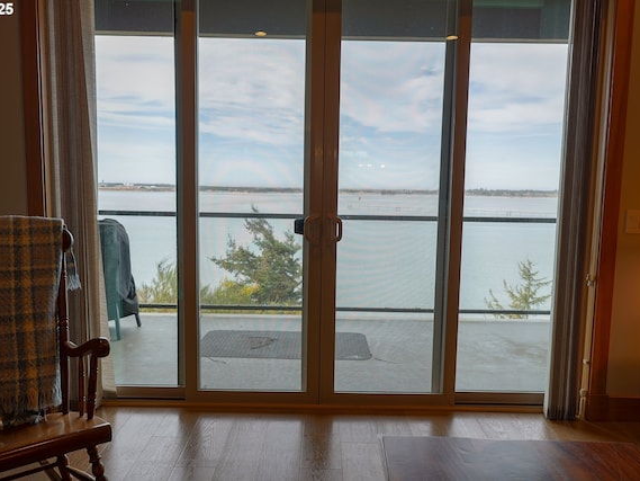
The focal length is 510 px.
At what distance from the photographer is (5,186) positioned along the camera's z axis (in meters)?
2.57

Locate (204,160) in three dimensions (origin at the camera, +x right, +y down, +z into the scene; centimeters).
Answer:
(-63, -43, 278)

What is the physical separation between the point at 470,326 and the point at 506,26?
5.40 feet

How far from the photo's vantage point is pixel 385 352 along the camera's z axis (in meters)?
2.92

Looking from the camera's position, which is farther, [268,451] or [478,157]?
[478,157]

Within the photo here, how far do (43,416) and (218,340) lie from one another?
1.13 meters

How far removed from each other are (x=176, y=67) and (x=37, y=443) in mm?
1929

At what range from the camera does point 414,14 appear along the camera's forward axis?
270 cm

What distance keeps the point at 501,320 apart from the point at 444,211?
2.36ft

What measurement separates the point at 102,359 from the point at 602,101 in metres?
2.98

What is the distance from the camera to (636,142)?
2573 mm

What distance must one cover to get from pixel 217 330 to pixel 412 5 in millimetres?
2061

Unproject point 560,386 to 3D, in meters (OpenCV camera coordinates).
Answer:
(1.30, 0.79, 2.75)

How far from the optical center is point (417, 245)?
2.84m

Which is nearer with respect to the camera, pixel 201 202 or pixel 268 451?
pixel 268 451

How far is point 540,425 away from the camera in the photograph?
2.71 m

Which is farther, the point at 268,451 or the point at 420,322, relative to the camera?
the point at 420,322

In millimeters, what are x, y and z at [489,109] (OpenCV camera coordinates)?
(923, -709, 2778)

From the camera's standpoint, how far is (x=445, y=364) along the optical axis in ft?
9.35

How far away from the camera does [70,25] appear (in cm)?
256

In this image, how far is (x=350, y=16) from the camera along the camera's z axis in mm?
2683
